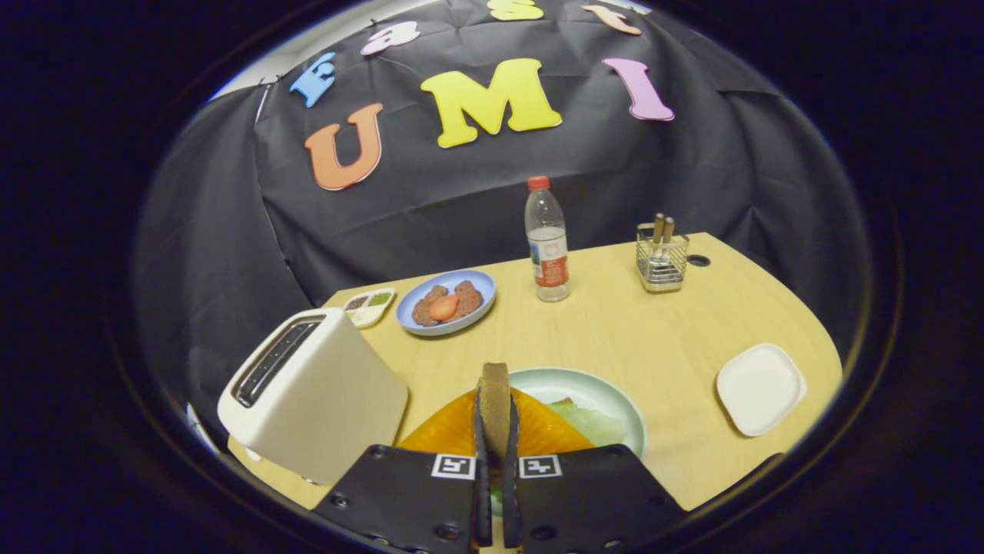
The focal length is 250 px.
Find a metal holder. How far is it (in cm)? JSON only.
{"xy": [661, 258], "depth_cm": 38.3}
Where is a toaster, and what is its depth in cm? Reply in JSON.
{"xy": [312, 401], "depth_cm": 13.1}
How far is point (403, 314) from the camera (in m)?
0.475
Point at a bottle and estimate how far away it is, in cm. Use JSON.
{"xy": [544, 216], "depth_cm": 36.4}
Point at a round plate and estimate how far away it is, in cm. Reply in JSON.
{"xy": [446, 279], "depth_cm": 56.8}
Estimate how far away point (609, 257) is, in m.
0.556
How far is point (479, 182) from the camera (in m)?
0.665
